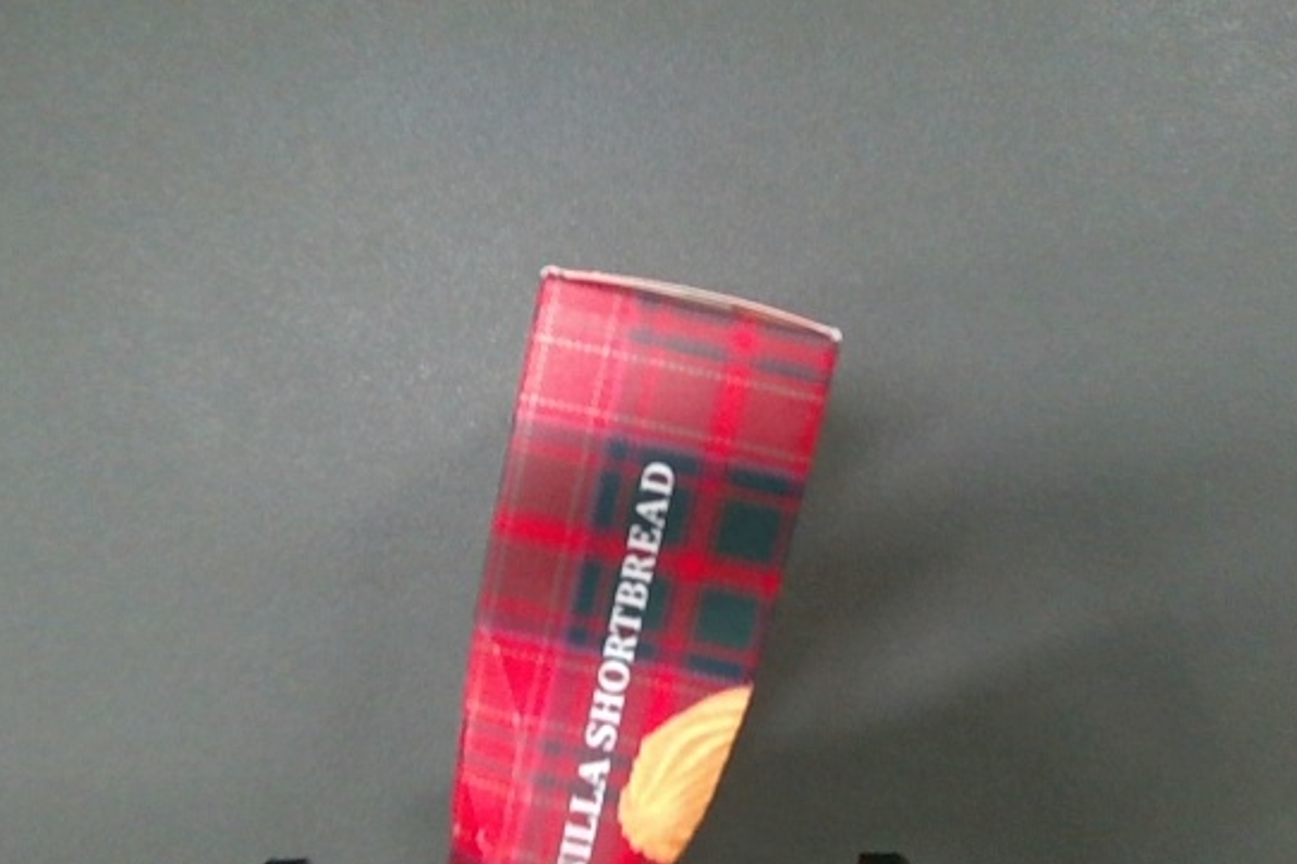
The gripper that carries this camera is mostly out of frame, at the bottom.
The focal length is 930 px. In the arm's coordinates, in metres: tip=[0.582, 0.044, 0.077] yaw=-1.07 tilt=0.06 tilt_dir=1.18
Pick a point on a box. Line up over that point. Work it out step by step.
Box: at (642, 700)
Going straight down, the gripper lands at: (579, 862)
Offset right in the picture ≈ 0.013 m
Offset up in the picture ≈ 0.038 m
Picture right, in the arm's axes = (cos(yaw), sin(yaw)) = (cos(-1.07), sin(-1.07)) = (0.480, -0.877)
Picture up, in the arm's axes = (-sin(yaw), cos(yaw)) = (0.877, 0.480)
Move = offset right * picture right + offset up * picture up = 0.013 * (0.480, -0.877) + 0.038 * (0.877, 0.480) = (0.040, 0.007) m
New position = tip + move = (0.582, 0.044) + (0.040, 0.007) = (0.622, 0.051) m
Length of the move = sqrt(0.040^2 + 0.007^2) = 0.041 m
Lined up before the move (within 0.02 m)? 0.041 >= 0.02, so no
